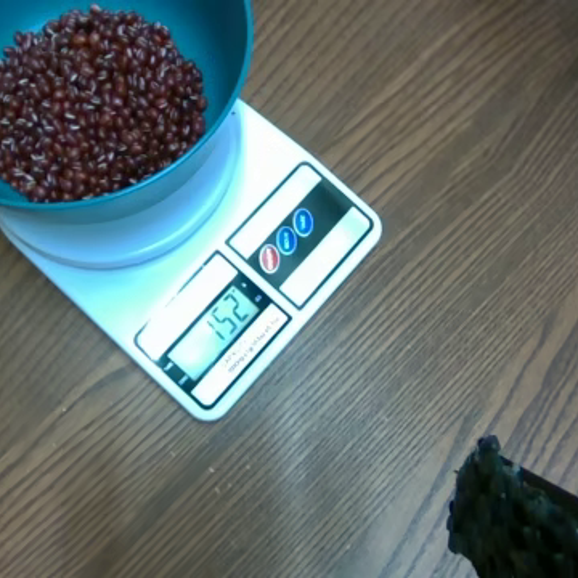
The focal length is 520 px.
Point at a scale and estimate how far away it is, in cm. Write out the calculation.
Position in the image: (203, 278)
Edge pixels: (97, 322), (280, 131)
Span in pixels = √((280 − 97)² + (322 − 131)²) = 265 px
Physical span ≈ 15.0 cm
Depth = focal length × physical span / span in pixels = 520 × 15.0 / 265 = 29.4 cm
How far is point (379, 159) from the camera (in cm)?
32.0
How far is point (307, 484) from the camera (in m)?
0.275
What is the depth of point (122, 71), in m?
0.275
